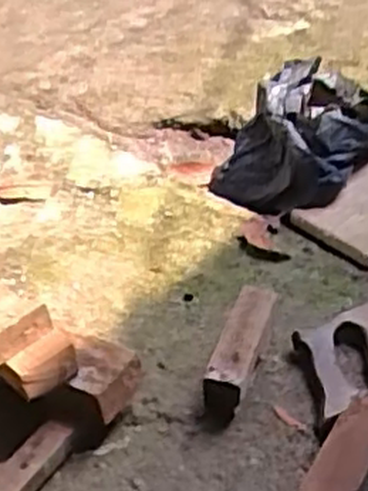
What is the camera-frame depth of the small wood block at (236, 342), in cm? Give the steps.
Opposite edges: (264, 287), (213, 411)
Physical size across the line of sight: about 12.3 cm
Size in pixels = sqrt((264 - 213)^2 + (411 - 287)^2) = 134 px
Focal length: about 810 px
Depth = focal length * physical size / size in pixels = 810 * 12.3 / 134 = 74.4 cm
